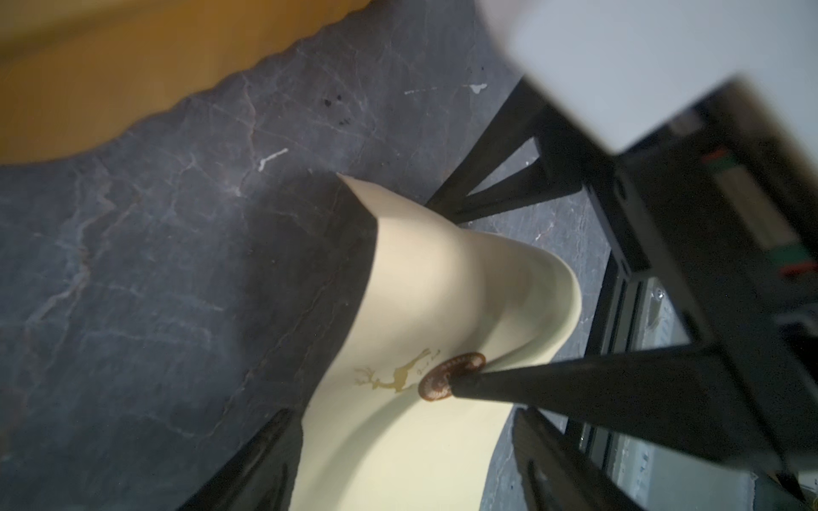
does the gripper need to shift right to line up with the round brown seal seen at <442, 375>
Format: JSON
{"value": true}
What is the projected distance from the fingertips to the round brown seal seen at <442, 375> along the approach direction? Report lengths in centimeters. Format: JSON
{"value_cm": 2.7}
